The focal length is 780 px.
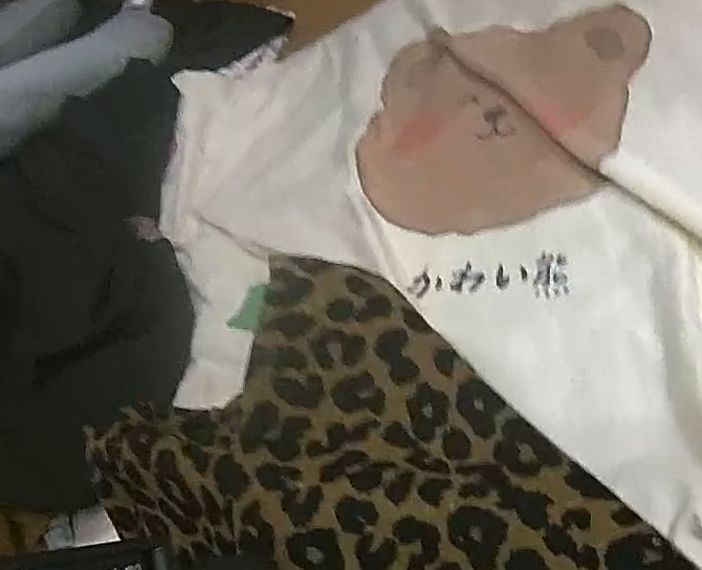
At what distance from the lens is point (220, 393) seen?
0.515 m

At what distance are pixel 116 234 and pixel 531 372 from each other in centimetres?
38.3

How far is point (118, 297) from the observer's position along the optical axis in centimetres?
58.0

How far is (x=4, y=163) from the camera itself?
30.13 inches

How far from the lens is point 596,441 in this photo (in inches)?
12.62

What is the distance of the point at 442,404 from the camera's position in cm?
33.2

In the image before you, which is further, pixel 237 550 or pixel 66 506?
pixel 66 506

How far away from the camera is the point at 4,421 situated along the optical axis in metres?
0.555

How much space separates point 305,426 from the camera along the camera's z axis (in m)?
0.338

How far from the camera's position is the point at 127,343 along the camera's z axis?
57.5cm

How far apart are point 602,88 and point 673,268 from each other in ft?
0.463

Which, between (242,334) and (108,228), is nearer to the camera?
(242,334)

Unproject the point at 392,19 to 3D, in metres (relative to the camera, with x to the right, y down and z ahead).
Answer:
(0.028, -0.223, 0.626)

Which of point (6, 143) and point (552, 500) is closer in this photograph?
point (552, 500)

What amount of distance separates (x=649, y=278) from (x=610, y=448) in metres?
0.087

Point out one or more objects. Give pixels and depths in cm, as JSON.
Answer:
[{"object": "grey plush", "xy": [40, 62], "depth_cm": 71.9}]

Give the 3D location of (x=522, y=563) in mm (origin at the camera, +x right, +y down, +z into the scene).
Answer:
(61, 101, 265)

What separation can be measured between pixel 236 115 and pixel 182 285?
0.589ft
